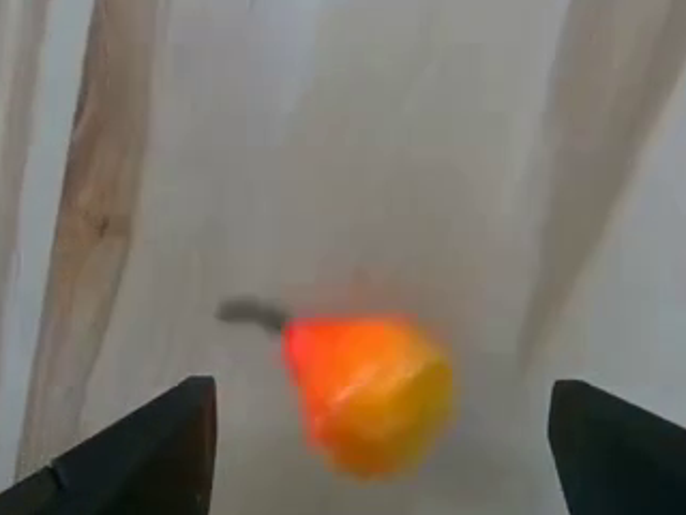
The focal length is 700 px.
Question: In the approach direction, what's the distance between the fingertips and the orange-red fruit @ [367, 389]? Answer in cm. Answer in JSON.
Answer: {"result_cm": 1.8}

